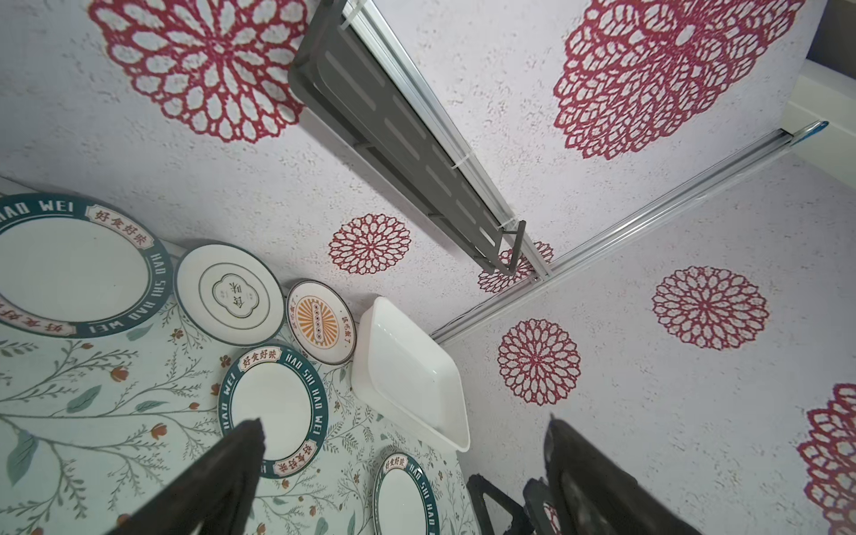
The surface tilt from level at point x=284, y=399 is 2°.
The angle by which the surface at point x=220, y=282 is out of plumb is 89°.
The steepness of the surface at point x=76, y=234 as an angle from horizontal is 9°.
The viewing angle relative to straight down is 71°.
